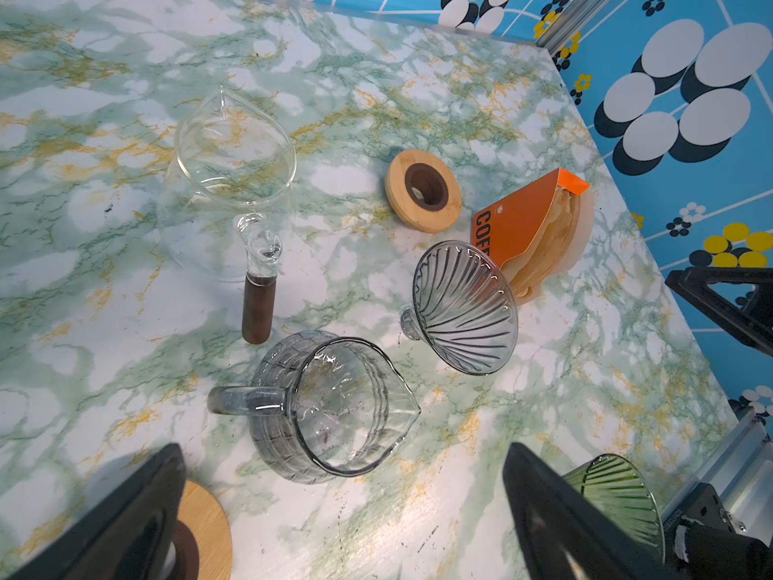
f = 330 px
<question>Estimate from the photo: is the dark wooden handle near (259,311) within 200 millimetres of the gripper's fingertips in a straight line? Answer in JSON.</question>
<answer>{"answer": true}</answer>
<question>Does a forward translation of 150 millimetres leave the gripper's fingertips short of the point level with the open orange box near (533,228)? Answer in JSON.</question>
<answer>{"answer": true}</answer>
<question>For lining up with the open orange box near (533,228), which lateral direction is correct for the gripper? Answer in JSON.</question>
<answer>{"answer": "right"}</answer>
